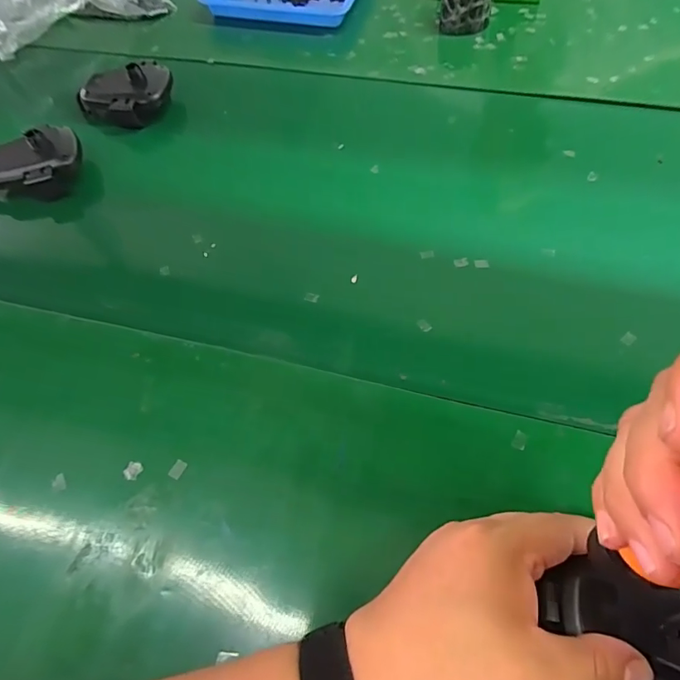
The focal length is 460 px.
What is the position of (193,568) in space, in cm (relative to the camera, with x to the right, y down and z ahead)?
(-9.4, 14.7, 29.9)

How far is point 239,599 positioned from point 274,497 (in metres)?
0.06

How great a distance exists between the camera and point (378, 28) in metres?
0.63

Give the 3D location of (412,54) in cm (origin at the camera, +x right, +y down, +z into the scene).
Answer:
(9.5, -37.0, 60.4)

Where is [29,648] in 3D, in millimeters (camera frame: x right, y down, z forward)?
(-184, 184, 279)

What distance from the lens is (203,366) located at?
1.238 feet

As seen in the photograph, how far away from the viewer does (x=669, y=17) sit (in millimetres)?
581

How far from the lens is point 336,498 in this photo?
1.028ft

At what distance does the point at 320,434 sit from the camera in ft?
1.10

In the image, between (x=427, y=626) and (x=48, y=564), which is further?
(x=48, y=564)

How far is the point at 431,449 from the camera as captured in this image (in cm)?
32.5

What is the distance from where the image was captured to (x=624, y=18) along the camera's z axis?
58.8 cm

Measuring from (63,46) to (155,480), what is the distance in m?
0.71

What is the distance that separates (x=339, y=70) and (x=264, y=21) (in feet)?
0.57

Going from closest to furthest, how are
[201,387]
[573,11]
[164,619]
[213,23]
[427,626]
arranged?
[427,626] < [164,619] < [201,387] < [573,11] < [213,23]

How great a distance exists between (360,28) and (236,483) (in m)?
0.61

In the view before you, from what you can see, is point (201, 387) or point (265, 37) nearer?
point (201, 387)

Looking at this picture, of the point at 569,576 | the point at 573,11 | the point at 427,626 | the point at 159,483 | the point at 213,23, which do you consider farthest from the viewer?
the point at 213,23

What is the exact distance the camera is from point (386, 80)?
1.885 ft

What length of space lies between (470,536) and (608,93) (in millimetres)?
546

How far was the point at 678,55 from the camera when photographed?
53.9 centimetres

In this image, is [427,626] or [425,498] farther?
[425,498]
